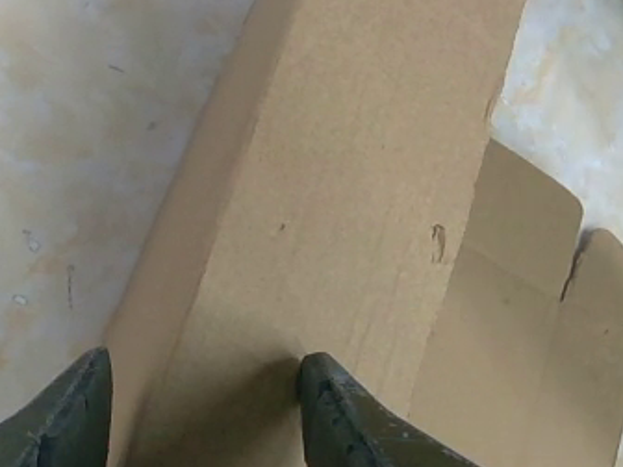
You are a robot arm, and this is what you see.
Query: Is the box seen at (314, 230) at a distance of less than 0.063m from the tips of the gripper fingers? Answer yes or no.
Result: yes
